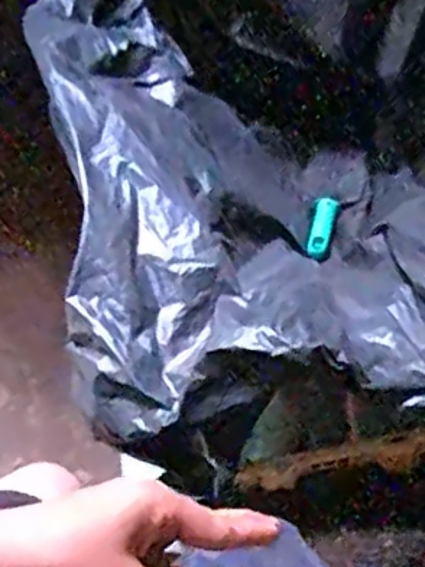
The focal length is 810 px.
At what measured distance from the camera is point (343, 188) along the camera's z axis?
1042mm

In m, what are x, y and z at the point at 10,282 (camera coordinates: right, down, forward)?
(-0.369, 0.006, 1.562)

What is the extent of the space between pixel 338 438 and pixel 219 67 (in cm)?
45.0

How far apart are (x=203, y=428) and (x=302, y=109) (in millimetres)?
477

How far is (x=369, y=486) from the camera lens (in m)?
0.754

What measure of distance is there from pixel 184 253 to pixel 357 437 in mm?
236

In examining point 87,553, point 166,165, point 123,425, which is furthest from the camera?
point 166,165

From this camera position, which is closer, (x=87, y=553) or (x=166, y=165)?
(x=87, y=553)

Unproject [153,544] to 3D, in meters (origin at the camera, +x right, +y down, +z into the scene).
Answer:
(-0.032, 0.139, 0.421)

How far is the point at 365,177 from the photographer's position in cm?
105.1

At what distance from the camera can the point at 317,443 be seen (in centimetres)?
74.2

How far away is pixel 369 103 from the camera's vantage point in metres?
1.023

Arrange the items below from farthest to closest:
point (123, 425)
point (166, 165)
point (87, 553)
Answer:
point (166, 165), point (123, 425), point (87, 553)

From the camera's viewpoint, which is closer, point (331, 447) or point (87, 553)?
point (87, 553)

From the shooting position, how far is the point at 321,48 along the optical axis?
0.989m

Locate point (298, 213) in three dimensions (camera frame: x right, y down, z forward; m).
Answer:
(0.106, -0.083, 1.006)

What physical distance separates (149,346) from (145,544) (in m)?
0.310

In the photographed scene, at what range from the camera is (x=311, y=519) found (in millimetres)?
739

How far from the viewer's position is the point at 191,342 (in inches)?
28.57

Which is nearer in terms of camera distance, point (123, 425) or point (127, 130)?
point (123, 425)

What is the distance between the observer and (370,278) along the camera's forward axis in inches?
34.63

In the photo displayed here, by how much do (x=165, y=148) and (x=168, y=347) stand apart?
206mm

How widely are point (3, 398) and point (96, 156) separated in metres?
0.877
